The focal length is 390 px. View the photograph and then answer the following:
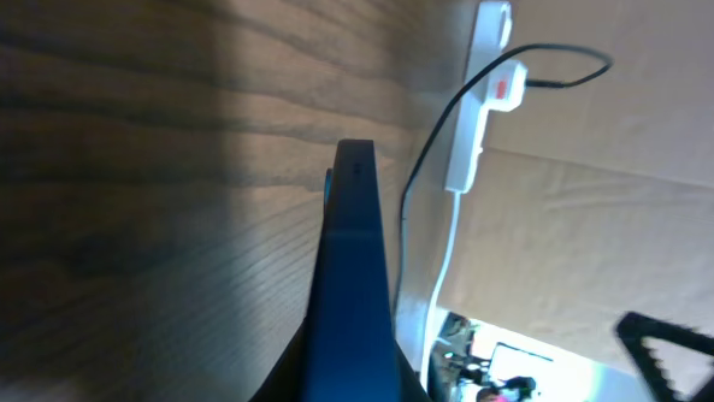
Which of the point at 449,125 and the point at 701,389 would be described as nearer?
the point at 701,389

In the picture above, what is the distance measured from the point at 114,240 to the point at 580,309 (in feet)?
3.066

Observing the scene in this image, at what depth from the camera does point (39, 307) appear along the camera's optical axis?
0.240 feet

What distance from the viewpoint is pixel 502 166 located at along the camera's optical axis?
840 mm

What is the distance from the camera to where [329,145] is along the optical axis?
17.2 centimetres

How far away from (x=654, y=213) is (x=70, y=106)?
0.900 m

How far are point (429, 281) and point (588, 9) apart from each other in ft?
1.928

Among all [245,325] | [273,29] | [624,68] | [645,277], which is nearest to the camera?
[273,29]

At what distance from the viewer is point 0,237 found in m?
0.065

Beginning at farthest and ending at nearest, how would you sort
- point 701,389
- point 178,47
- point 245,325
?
1. point 701,389
2. point 245,325
3. point 178,47

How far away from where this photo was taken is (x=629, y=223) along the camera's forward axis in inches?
29.78

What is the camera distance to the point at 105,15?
0.072m

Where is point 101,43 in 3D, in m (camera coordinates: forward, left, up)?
(0.073, 0.049, 0.030)

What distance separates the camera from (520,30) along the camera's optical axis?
2.513 ft

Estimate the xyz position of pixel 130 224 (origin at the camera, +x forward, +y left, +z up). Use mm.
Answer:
(88, 52, -5)

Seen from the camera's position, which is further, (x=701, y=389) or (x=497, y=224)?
(x=497, y=224)

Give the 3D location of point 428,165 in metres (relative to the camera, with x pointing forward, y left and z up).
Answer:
(0.364, -0.065, 0.033)

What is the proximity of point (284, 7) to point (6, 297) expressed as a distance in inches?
4.04

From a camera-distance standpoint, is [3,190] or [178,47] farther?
[178,47]

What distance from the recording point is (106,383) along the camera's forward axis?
9.1cm

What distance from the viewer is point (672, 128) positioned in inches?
27.28

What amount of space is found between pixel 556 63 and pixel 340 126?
0.729 metres

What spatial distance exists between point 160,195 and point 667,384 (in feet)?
0.905
